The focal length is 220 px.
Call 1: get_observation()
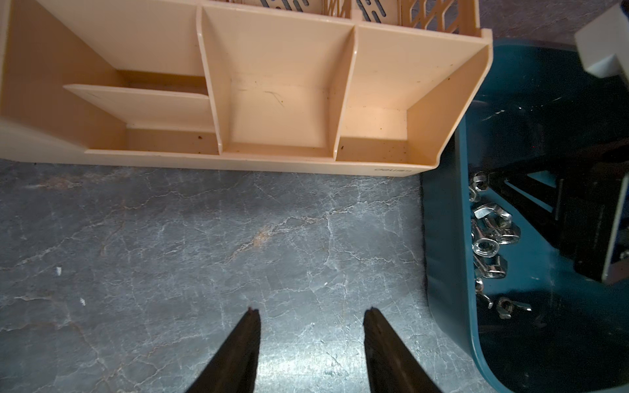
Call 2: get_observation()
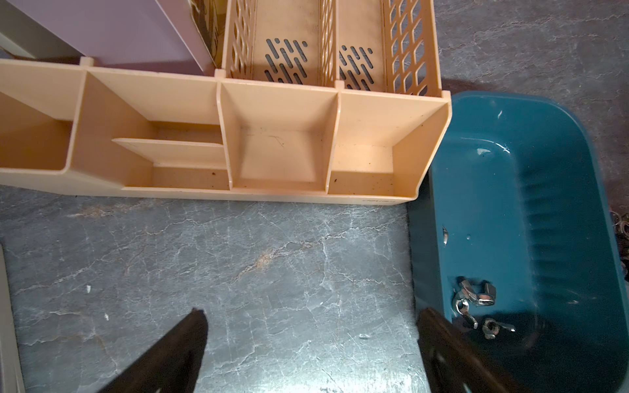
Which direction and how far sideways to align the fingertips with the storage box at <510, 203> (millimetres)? right: 235 millimeters
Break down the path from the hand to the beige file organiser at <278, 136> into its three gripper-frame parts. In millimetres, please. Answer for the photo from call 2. left: 31 millimeters, then up: 40 millimeters, then forward: 144 millimeters
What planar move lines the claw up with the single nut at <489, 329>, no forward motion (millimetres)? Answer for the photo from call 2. right: 186 millimeters, then down: 133 millimeters
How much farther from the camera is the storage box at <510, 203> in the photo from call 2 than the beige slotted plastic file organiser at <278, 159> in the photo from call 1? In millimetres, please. 104 millimeters
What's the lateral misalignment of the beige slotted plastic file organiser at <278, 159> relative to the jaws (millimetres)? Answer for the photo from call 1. left: 24 millimeters
